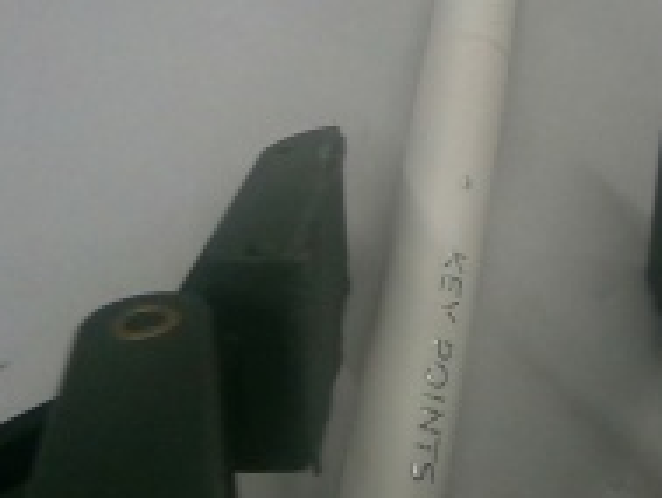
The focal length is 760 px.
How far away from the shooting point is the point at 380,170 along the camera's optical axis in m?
0.112

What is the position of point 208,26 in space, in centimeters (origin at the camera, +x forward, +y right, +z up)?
(12.5, -1.9, 3.6)

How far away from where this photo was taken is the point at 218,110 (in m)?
0.119

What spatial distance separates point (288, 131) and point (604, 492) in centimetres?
6.7

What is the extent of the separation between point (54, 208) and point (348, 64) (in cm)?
4.8

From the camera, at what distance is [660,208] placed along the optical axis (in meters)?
0.089

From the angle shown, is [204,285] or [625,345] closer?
[204,285]

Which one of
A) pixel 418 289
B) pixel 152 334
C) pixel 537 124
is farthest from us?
pixel 537 124

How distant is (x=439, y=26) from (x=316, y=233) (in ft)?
0.150

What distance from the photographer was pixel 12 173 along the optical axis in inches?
4.68

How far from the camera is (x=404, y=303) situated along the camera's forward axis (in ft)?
0.301

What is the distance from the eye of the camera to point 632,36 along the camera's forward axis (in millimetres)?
116

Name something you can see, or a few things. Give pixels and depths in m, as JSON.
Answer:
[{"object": "pen", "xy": [453, 250], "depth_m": 0.094}]

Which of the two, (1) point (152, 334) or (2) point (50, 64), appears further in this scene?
(2) point (50, 64)

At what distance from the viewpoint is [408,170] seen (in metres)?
0.100

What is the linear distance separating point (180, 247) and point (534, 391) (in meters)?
0.053

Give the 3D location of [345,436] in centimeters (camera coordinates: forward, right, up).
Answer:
(9.9, 0.2, -2.4)

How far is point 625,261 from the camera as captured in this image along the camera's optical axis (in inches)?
4.05
